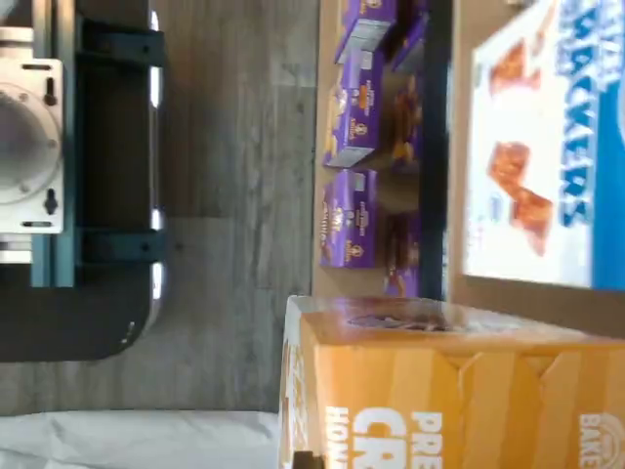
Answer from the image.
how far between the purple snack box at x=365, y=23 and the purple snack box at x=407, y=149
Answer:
roughly 7.9 in
